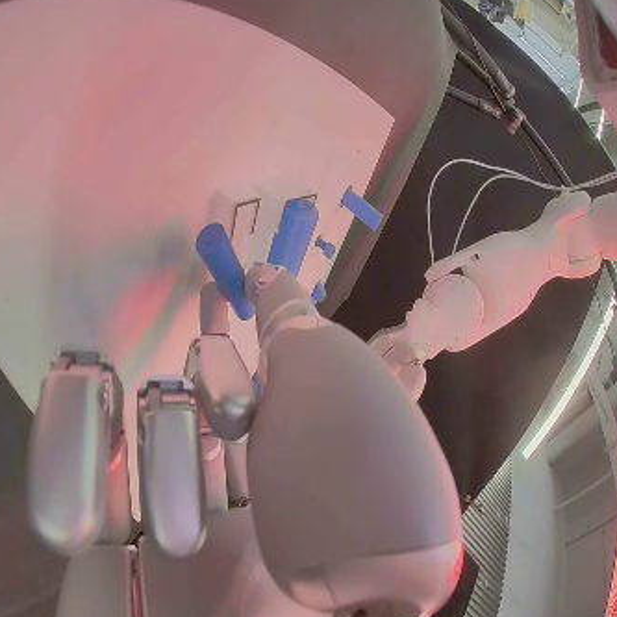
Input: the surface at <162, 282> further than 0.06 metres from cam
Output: yep
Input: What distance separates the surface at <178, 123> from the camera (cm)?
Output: around 8.0 centimetres
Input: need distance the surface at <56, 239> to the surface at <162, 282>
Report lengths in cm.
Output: around 5.9 centimetres
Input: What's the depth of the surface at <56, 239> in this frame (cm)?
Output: around 5.5 centimetres
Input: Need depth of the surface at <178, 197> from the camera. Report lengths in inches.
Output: around 3.8 inches
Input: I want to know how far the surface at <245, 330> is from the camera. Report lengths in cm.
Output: around 23.9 centimetres
